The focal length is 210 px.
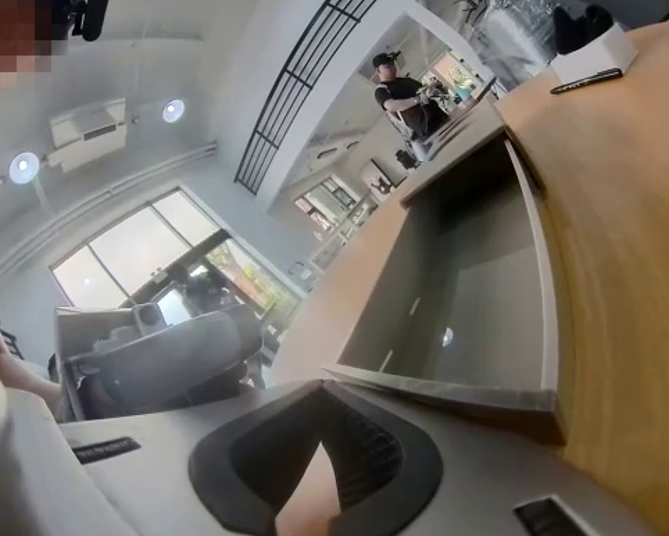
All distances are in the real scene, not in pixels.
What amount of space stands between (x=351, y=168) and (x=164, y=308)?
8112 mm

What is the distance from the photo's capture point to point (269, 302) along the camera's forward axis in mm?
5019

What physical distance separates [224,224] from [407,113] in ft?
15.687

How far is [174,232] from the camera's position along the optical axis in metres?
4.225

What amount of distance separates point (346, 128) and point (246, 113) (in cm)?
302.2

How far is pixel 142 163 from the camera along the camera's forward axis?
3611mm

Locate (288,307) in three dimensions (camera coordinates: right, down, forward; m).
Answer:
(-1.195, 1.020, 5.244)

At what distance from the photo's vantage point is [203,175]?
16.411 ft

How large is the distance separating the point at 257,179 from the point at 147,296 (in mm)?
4075

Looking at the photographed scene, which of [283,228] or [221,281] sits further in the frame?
[283,228]

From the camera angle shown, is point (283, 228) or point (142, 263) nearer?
point (142, 263)

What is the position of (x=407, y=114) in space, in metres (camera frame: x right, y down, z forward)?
(0.700, -1.454, 1.679)

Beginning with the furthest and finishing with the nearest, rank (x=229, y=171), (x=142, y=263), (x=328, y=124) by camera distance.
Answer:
(x=229, y=171) > (x=328, y=124) > (x=142, y=263)

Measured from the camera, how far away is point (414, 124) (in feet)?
5.664

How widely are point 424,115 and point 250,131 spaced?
15.229 ft

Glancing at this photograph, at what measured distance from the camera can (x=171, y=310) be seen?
11.620 ft

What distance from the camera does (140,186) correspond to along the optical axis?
12.265 feet

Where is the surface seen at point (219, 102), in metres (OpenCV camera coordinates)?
(-2.965, -4.390, 4.208)

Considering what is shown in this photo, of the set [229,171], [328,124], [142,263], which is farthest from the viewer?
[229,171]

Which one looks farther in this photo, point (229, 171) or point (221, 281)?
point (229, 171)

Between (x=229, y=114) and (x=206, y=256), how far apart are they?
12.373ft

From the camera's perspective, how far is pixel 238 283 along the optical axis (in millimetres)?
4715

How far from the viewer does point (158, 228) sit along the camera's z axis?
402.7 centimetres
